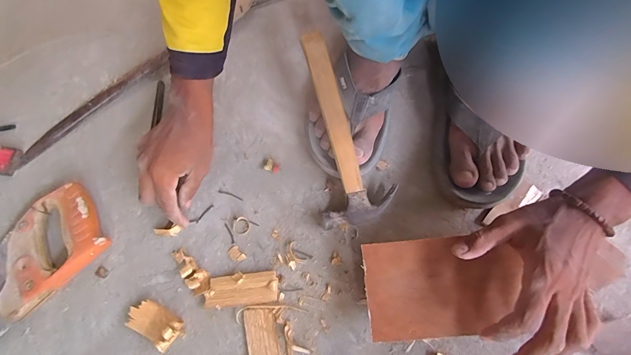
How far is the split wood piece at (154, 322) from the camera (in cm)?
37.1
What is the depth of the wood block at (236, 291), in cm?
38.9
